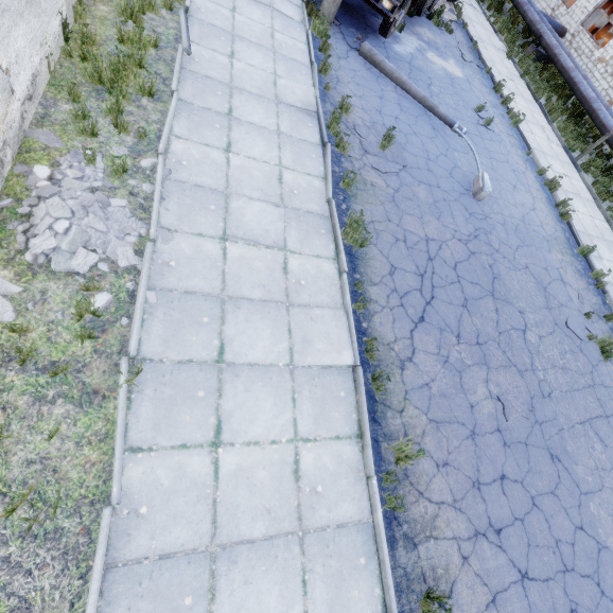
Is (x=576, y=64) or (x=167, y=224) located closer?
(x=167, y=224)

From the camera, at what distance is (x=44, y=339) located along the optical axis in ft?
12.7

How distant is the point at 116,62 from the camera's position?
19.0 feet

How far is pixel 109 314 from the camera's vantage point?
4247 mm

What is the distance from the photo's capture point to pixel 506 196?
32.7 feet

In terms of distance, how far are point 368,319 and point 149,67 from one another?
621 cm

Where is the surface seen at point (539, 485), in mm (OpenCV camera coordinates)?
(3981, 3049, 5739)

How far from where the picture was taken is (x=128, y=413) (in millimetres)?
3880

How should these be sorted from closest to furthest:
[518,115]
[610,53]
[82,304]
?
[82,304]
[518,115]
[610,53]

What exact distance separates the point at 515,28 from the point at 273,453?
2640cm

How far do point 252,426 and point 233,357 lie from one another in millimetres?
926

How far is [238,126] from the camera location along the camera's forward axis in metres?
6.63

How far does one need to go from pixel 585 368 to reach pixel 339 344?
21.5 ft

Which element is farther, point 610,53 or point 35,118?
point 610,53

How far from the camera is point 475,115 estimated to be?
38.7 feet

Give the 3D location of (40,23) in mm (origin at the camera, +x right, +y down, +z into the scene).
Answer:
(-3772, -4023, 4866)

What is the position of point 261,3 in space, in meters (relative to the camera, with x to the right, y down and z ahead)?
(-1.21, -8.20, 9.09)

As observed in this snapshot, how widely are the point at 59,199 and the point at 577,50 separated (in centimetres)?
2922

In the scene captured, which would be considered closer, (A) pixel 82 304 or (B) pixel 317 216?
(A) pixel 82 304

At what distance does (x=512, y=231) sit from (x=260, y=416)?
865cm

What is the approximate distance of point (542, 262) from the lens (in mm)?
9127

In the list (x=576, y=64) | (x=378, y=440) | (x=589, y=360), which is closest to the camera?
(x=378, y=440)

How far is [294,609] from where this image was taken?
3.70m
